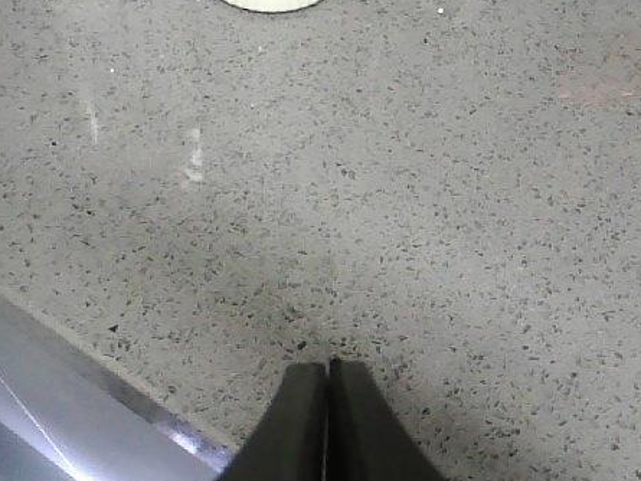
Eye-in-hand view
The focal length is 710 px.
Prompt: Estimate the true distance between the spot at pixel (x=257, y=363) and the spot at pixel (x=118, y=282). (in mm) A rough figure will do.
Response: About 59 millimetres

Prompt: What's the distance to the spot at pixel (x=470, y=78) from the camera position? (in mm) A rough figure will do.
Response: About 327 millimetres

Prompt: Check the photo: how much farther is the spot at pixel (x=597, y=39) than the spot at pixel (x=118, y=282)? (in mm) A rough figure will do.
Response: About 94 millimetres

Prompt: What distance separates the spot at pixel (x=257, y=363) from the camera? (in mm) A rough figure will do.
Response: About 239 millimetres

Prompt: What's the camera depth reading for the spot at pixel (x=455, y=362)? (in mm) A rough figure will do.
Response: About 244 millimetres

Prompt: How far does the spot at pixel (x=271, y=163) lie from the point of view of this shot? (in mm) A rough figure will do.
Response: About 291 millimetres

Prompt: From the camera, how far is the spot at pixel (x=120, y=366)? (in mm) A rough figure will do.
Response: About 236 millimetres

